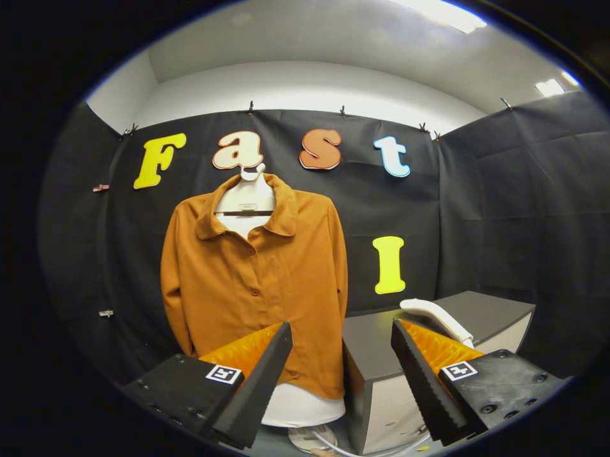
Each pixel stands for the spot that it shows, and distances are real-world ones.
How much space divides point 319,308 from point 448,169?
3.756ft

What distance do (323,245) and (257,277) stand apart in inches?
6.53

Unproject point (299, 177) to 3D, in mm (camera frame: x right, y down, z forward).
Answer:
(-30, -263, 914)

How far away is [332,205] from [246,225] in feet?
0.69

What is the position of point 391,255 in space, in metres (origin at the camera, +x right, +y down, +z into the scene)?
(0.409, 0.148, 0.927)

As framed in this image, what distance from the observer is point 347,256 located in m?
0.90

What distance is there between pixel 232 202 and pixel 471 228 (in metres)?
1.08

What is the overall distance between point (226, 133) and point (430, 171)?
3.700 feet

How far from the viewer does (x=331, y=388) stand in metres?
0.35

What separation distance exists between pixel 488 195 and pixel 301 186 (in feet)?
3.09

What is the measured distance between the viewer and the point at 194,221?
44.0cm

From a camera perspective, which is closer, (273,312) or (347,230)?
(273,312)

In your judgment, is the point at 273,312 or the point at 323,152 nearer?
the point at 273,312

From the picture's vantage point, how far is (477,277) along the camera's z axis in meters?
0.76

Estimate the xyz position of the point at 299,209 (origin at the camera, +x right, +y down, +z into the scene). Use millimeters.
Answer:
(-13, -49, 476)

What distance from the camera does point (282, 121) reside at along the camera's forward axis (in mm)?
939

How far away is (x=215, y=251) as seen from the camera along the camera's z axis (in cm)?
42.7

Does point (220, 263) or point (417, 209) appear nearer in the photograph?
point (220, 263)

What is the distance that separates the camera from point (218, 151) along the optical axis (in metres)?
0.87

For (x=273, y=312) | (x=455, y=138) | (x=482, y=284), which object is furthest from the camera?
(x=455, y=138)

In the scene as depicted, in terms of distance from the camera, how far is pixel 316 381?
363 millimetres

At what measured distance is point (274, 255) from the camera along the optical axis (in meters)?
0.44

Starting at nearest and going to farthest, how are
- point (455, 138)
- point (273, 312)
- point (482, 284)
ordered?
point (273, 312), point (482, 284), point (455, 138)
